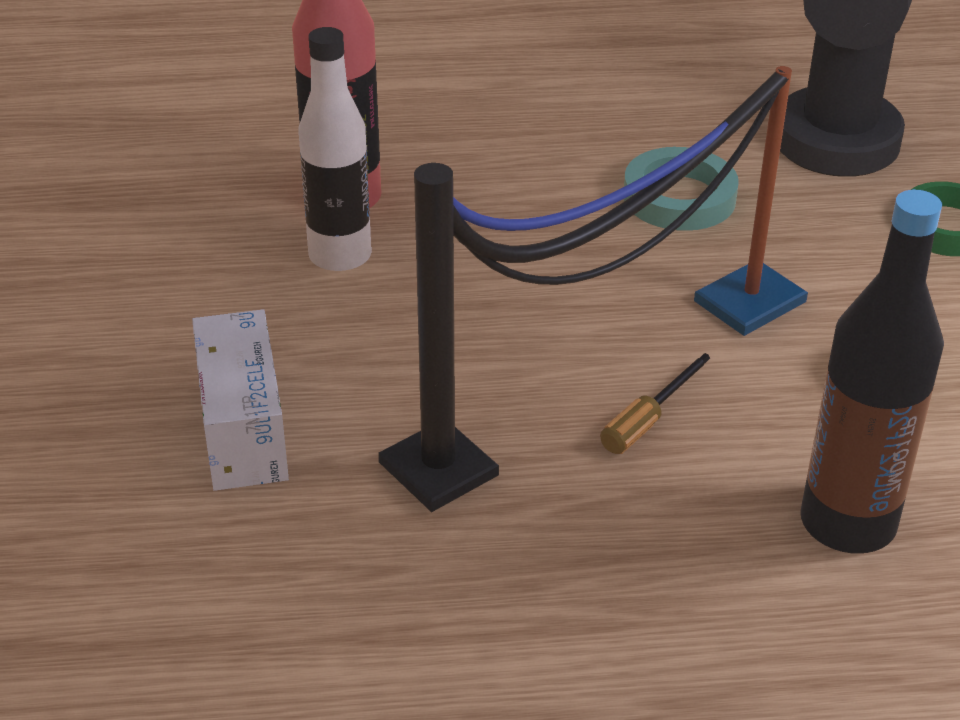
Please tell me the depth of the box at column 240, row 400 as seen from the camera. 1.3 m.
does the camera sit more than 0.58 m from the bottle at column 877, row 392 Yes.
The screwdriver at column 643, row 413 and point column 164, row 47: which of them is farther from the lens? Point column 164, row 47.
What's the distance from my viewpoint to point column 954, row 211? 1.6 m.
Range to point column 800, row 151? 1.6 m.
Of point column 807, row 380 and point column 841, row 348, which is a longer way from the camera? Point column 807, row 380.
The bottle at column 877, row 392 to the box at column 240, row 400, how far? 0.5 m.
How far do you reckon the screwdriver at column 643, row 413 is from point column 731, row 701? 0.3 m.
